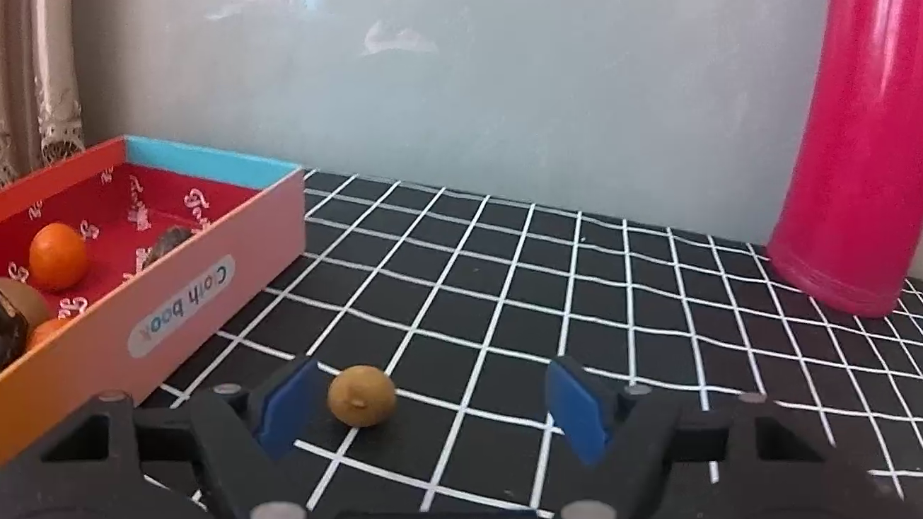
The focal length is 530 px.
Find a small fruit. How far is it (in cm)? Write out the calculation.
Location: (363, 396)
Opposite edges: (327, 396), (395, 396)
Apparent span = 395 - 327 = 68 px
Real span ≈ 2.8 cm
Depth = focal length × real span / apparent span = 530 × 2.8 / 68 = 21.8 cm
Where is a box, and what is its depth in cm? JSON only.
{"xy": [138, 322], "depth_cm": 19.1}
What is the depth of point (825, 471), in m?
0.055
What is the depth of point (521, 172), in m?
0.473
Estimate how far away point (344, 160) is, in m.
0.516
